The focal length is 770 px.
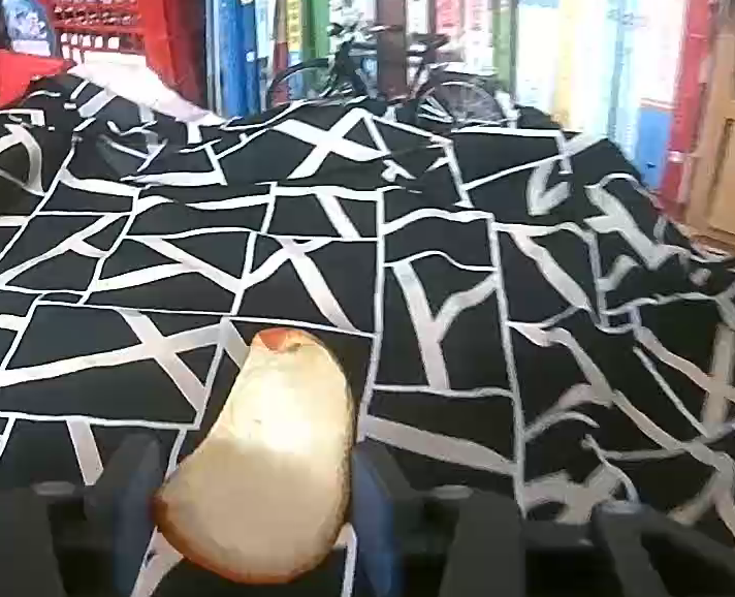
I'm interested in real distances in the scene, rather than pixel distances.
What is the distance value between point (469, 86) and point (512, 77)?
40 mm

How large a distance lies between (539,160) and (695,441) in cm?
20.5

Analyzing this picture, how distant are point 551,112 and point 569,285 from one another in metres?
0.168

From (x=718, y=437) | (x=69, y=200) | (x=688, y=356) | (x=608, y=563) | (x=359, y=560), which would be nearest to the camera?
(x=608, y=563)

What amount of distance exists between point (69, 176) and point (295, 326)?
0.236 meters

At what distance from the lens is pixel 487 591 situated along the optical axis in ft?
0.242

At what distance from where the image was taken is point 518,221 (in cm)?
46.0

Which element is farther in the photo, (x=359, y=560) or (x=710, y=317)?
(x=710, y=317)

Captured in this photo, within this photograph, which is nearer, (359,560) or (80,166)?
(359,560)

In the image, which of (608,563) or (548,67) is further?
(548,67)

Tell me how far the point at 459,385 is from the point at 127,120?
326 mm

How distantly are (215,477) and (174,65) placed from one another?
1.536 feet

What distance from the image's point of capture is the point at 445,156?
46.6 cm

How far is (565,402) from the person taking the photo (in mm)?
323

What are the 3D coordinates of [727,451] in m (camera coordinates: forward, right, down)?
(0.316, 0.164, 0.069)

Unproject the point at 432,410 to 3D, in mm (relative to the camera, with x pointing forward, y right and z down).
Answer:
(339, 29, 49)

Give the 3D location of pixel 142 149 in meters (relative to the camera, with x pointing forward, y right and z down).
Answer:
(0.523, -0.158, -0.106)

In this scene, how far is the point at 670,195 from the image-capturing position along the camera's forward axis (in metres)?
0.458

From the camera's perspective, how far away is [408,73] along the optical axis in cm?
51.8

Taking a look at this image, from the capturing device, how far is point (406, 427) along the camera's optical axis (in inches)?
12.87

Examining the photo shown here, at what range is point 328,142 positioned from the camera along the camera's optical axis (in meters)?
0.490

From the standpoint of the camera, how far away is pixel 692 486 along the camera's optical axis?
0.301 meters

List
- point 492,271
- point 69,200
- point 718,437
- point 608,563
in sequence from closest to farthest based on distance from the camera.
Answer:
1. point 608,563
2. point 718,437
3. point 492,271
4. point 69,200
